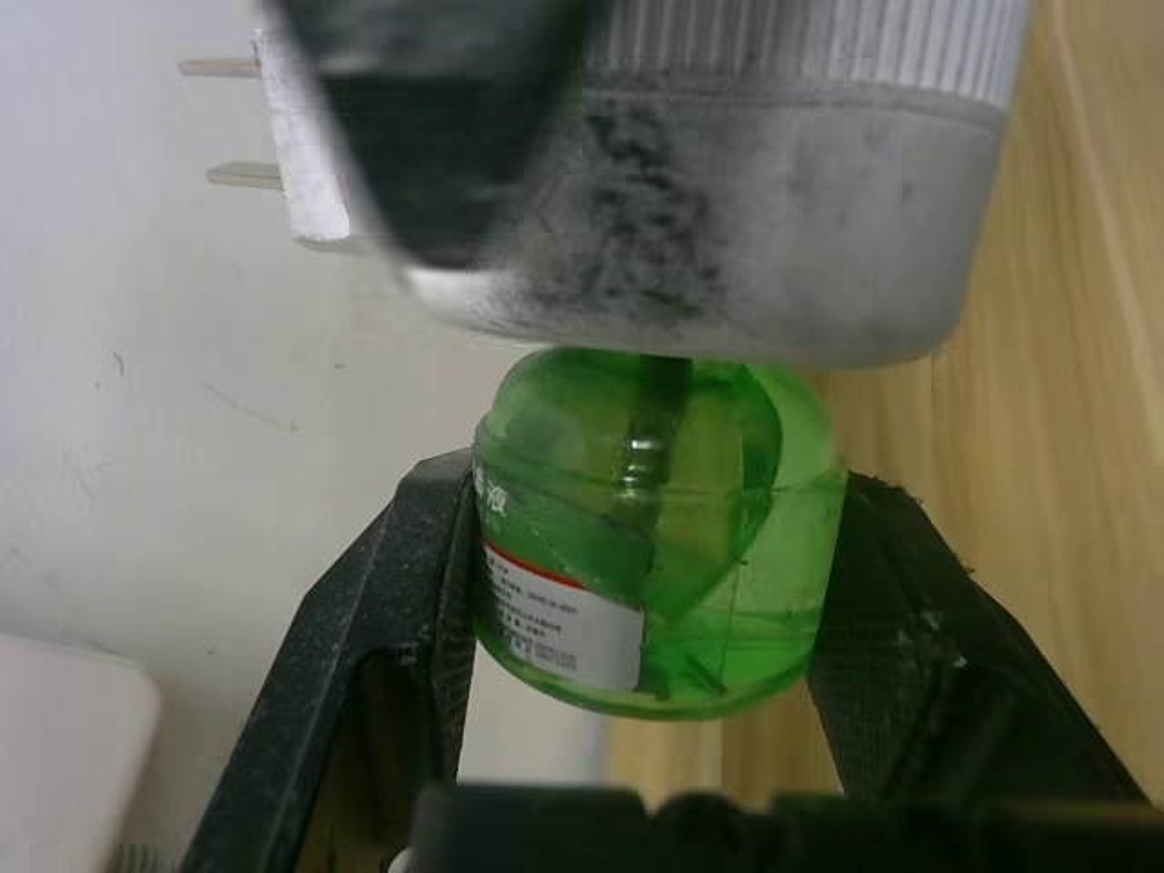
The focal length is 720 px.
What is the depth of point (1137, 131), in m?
0.248
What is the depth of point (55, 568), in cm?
17.7
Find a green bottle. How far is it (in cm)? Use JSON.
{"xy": [661, 495], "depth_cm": 6.6}
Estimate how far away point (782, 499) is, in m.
0.069
